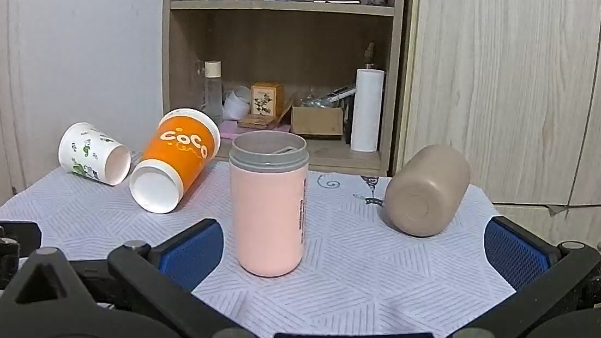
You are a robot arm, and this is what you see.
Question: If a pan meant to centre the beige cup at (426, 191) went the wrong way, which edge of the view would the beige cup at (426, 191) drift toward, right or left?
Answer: right

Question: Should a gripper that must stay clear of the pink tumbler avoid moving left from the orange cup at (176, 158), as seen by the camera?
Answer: no

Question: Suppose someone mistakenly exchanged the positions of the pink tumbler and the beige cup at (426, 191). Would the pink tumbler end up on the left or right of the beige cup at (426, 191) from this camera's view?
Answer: right

